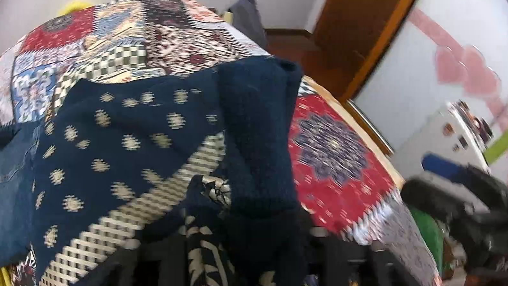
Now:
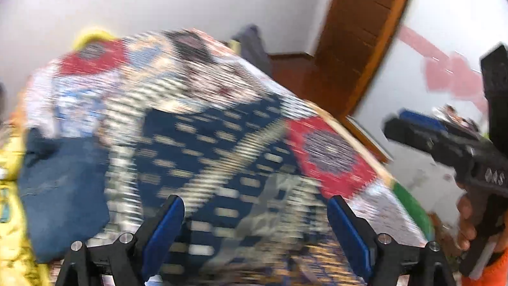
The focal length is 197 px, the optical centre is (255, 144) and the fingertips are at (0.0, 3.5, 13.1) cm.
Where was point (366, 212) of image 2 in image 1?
[378, 241]
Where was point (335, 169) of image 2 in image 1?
[339, 174]
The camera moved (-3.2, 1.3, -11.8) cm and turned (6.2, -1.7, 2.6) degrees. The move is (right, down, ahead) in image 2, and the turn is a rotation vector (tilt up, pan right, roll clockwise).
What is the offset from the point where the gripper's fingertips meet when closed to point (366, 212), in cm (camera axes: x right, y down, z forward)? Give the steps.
In image 1: (378, 241)
Lens distortion: too large to triangulate
Depth ≈ 28.0 cm
Right of the camera ≈ 18.5 cm
Down from the camera ≈ 11.4 cm
From the fingertips = (right, down, depth) − fingertips = (18.5, 11.4, 28.0) − (0.0, 3.5, 13.1) = (18.5, 7.9, 14.9) cm
Would the fingertips close on that exact spot? no
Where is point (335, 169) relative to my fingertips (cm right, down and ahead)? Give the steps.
In image 1: (339, 174)
Lens distortion: small
Corrected for the turn = (339, 174) rotated by (-6.2, 1.7, -2.6) degrees = (350, 193)
Shift in y = 193 − 169 = 24 px
Pixels from centre = 193 − 144 = 49 px
Depth = (focal length × move down − pixels from centre × move ahead) ÷ shift = (197 × 1.3 − 49 × (-11.8)) ÷ 24 = (256.1 − (-578.2)) ÷ 24 = 834.3 ÷ 24 = 34.8 cm
Right of the camera ≈ 15.0 cm
Down from the camera ≈ 4.6 cm
From the fingertips = (right, down, depth) − fingertips = (15.0, 4.6, 34.8) − (0.0, 3.5, 13.1) = (15.0, 1.1, 21.7) cm
Would the fingertips close on that exact spot? no
